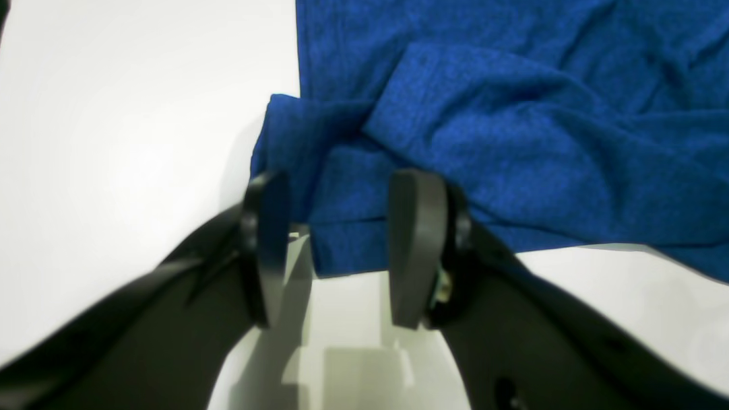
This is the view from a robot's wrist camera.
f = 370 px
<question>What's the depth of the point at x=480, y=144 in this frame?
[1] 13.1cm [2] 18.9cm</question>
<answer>[2] 18.9cm</answer>
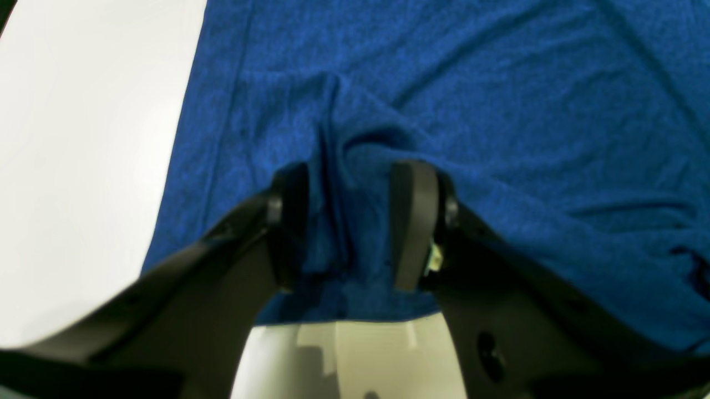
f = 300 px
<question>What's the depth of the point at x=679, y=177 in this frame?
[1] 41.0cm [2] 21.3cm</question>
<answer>[2] 21.3cm</answer>
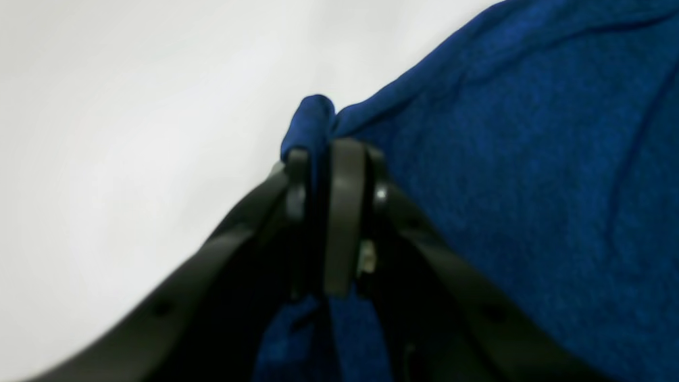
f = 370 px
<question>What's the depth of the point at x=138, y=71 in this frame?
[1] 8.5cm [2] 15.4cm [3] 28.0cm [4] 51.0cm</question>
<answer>[2] 15.4cm</answer>
